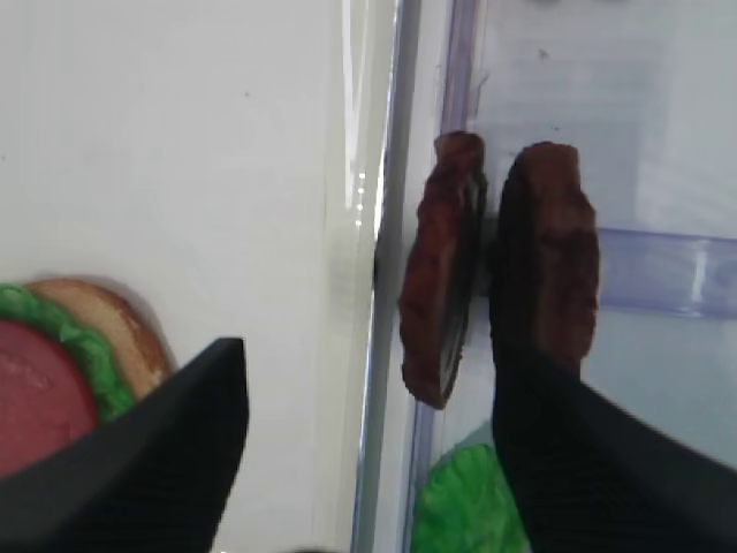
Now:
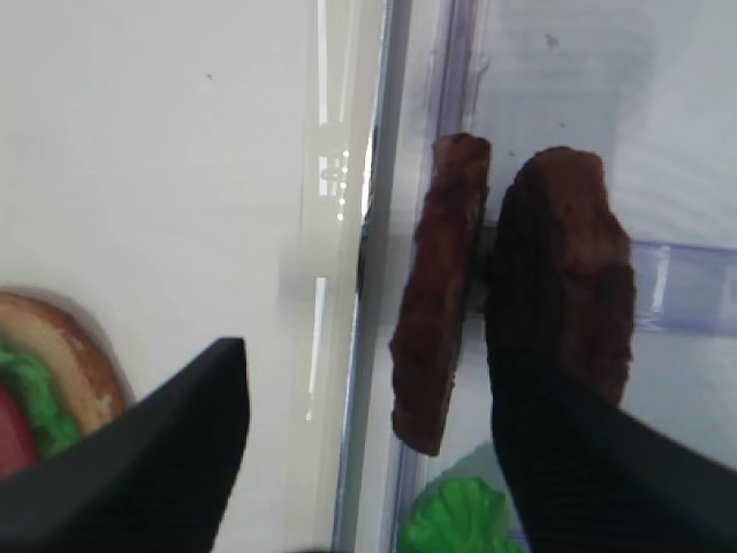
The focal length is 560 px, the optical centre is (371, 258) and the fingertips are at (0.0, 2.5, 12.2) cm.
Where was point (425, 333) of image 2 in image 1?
[425, 289]
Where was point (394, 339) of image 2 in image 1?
[401, 296]
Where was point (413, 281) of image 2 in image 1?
[415, 249]
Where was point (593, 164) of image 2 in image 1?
[568, 153]
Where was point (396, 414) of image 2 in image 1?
[405, 365]
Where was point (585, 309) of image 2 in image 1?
[557, 267]
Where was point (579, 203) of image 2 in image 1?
[553, 183]
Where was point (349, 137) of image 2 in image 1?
[366, 145]
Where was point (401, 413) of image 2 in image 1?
[408, 363]
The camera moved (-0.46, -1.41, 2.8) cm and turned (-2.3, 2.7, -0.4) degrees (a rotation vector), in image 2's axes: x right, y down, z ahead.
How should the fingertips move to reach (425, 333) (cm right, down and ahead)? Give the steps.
In image 1: (425, 289)
Lens distortion: small
Without the rotation = (425, 289) rotated by (2.3, -2.7, 0.4) degrees = (398, 267)
Parallax in y = 267 - 333 = -66 px
Pixels from centre = 267 - 258 = 9 px
Depth = (focal length * move down - pixels from centre * move ahead) / parallax = (560 * (-1.41) - 9 * 2.8) / (-66) = (-789.6 - 25.2) / (-66) = -814.8 / (-66) = 12.3 cm
Right of the camera = (x - centre x) * depth / focal length = (425 - 371) * 12.3 / 560 = 1.2 cm
Down from the camera = (y - centre y) * depth / focal length = (333 - 258) * 12.3 / 560 = 1.6 cm
Offset = (right, down, depth) - fingertips = (1.2, 1.6, 12.3) - (0.0, 2.5, 12.2) = (1.2, -0.9, 0.1) cm
If I closed now, would that point be between the fingertips? yes
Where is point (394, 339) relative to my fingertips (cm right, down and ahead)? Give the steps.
In image 1: (401, 296)
Lens distortion: small
Without the rotation = (401, 296) rotated by (2.3, -2.7, 0.4) degrees = (374, 274)
Parallax in y = 274 - 339 = -65 px
Pixels from centre = 274 - 258 = 16 px
Depth = (focal length * move down - pixels from centre * move ahead) / parallax = (560 * (-1.41) - 16 * 2.8) / (-65) = (-789.6 - 44.8) / (-65) = -834.4 / (-65) = 12.8 cm
Right of the camera = (x - centre x) * depth / focal length = (394 - 371) * 12.8 / 560 = 0.5 cm
Down from the camera = (y - centre y) * depth / focal length = (339 - 258) * 12.8 / 560 = 1.9 cm
Offset = (right, down, depth) - fingertips = (0.5, 1.9, 12.8) - (0.0, 2.5, 12.2) = (0.5, -0.6, 0.6) cm
If I closed now, would that point be between the fingertips? maybe
